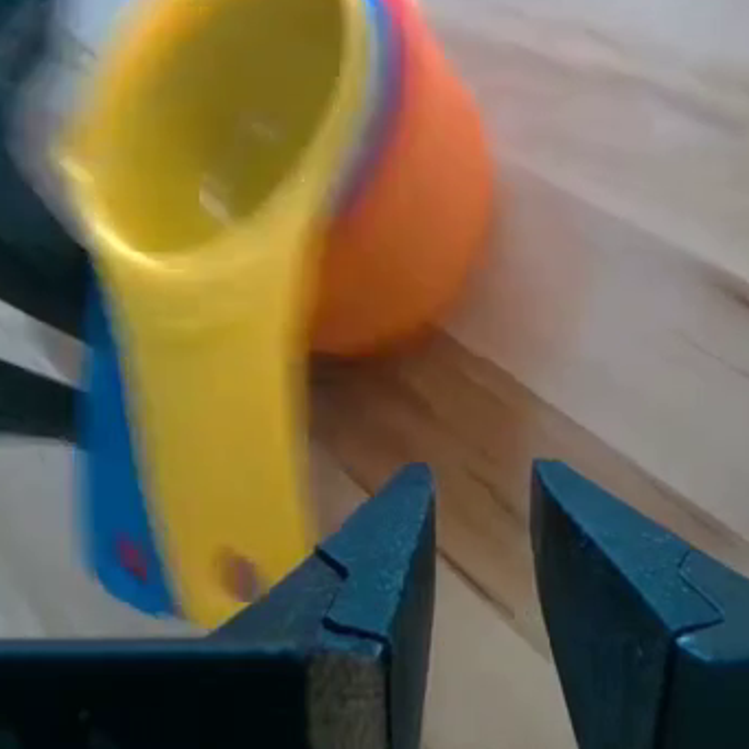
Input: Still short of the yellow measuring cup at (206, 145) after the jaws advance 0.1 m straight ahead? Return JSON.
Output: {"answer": false}
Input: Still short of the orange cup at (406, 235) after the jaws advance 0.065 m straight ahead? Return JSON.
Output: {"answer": false}
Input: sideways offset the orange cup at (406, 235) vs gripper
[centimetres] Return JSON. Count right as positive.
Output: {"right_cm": -1.4}
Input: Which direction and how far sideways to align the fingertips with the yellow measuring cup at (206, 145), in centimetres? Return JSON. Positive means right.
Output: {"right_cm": -6.2}
